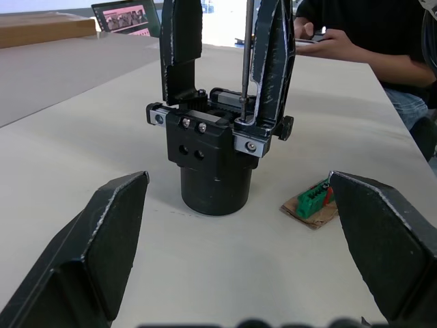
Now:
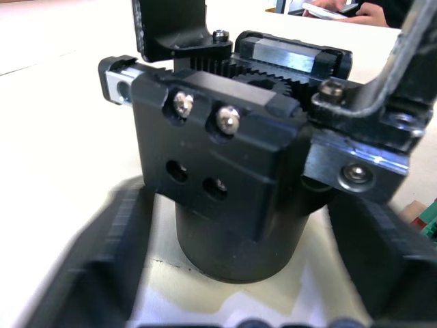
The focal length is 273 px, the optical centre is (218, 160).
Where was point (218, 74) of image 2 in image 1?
[200, 110]
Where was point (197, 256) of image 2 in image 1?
[193, 202]
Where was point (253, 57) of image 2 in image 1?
[218, 101]
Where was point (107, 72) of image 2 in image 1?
[150, 110]
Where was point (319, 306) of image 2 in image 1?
[257, 227]
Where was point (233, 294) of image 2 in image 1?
[212, 223]
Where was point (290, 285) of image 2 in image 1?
[242, 219]
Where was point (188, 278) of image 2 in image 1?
[188, 217]
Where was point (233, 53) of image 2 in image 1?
[208, 99]
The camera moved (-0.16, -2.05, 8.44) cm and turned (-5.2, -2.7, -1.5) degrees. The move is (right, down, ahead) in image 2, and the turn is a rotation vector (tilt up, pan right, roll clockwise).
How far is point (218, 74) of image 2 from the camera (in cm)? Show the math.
In image 1: (200, 110)
Lens distortion: small
With the camera's turn undone = (200, 110) rotated by (5.2, 2.7, 1.5) degrees = (214, 84)
Parallax in y = 84 − 74 = 10 px
Pixels from centre = 84 − 160 = -76 px
Depth = (focal length × move down − pixels from centre × move ahead) ÷ parallax = (273 × (-2.05) − (-76) × 8.44) ÷ 10 = (-559.65 − (-641.44)) ÷ 10 = 81.79 ÷ 10 = 8.2 cm
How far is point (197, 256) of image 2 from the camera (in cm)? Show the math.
In image 1: (193, 202)
Lens distortion: small
With the camera's turn undone = (193, 202) rotated by (5.2, 2.7, 1.5) degrees = (205, 176)
Parallax in y = 176 − 256 = -80 px
Pixels from centre = 176 − 160 = 16 px
Depth = (focal length × move down − pixels from centre × move ahead) ÷ parallax = (273 × (-2.05) − 16 × 8.44) ÷ (-80) = (-559.65 − 135.04) ÷ (-80) = -694.69 ÷ (-80) = 8.7 cm
